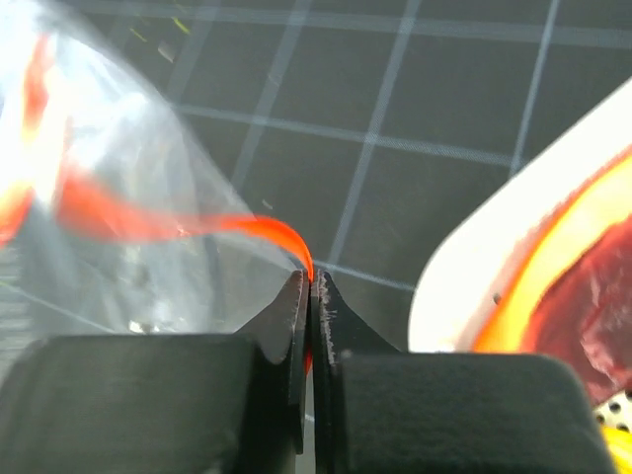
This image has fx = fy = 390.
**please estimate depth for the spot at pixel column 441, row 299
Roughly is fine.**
Roughly 19 centimeters.

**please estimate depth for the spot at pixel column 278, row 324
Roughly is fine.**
Roughly 9 centimeters.

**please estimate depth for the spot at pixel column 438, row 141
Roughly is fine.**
Roughly 29 centimeters.

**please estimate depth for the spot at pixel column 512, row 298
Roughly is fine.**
Roughly 22 centimeters.

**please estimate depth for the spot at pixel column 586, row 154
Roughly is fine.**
Roughly 18 centimeters.

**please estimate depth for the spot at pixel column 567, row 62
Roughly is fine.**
Roughly 28 centimeters.

